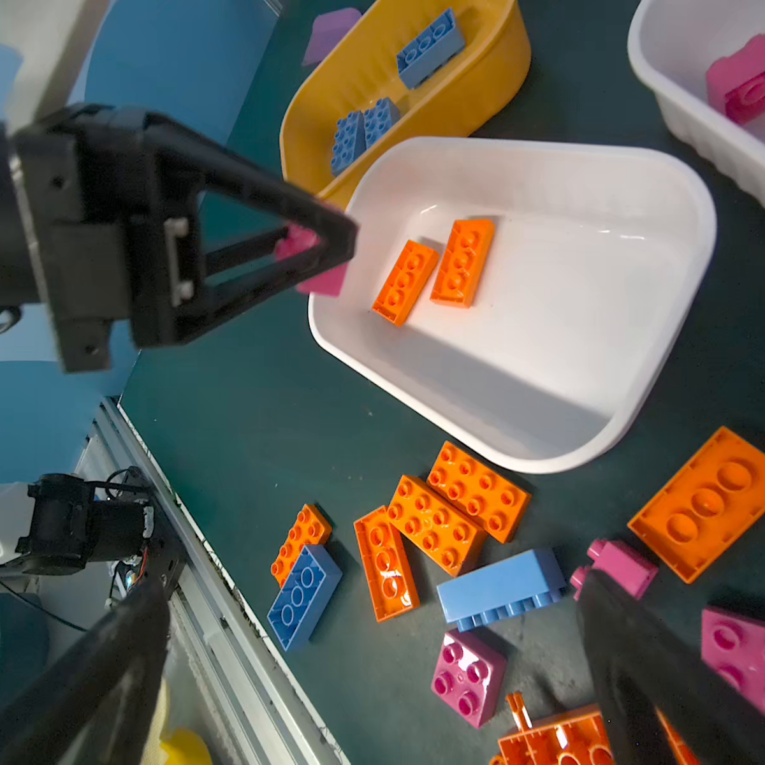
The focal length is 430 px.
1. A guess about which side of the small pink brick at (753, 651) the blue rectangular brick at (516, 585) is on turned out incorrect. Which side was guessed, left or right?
right
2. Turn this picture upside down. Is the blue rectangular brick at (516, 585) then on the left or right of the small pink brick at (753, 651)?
right
